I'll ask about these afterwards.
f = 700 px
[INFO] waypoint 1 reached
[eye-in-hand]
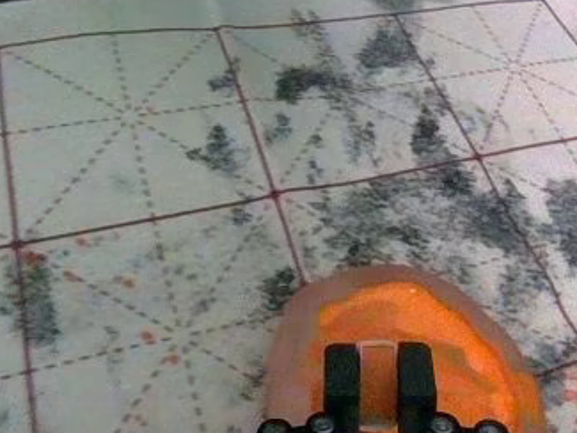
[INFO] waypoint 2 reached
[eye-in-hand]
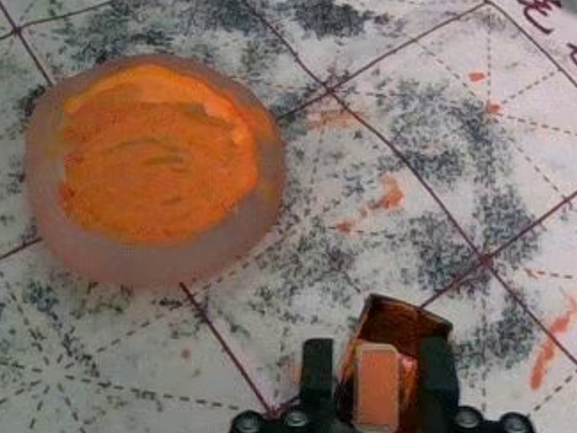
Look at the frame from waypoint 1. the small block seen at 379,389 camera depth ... 16 cm
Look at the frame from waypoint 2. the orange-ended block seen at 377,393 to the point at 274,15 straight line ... 22 cm
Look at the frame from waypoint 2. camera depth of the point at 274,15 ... 33 cm
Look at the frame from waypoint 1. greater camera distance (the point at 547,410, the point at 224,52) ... the point at 224,52
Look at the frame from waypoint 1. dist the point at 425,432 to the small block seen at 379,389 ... 2 cm
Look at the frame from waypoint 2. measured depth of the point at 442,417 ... 14 cm
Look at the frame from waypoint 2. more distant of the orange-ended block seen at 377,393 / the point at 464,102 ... the point at 464,102
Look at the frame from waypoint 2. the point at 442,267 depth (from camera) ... 26 cm
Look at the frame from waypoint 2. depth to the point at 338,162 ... 28 cm
